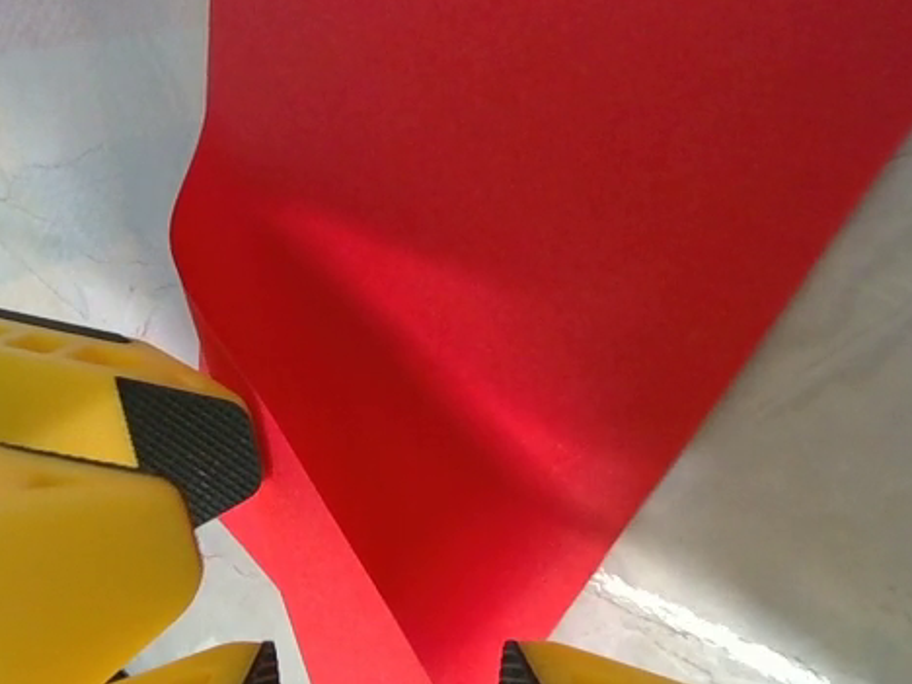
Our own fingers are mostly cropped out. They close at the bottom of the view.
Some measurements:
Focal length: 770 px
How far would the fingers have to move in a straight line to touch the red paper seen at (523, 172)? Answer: 2.5 inches
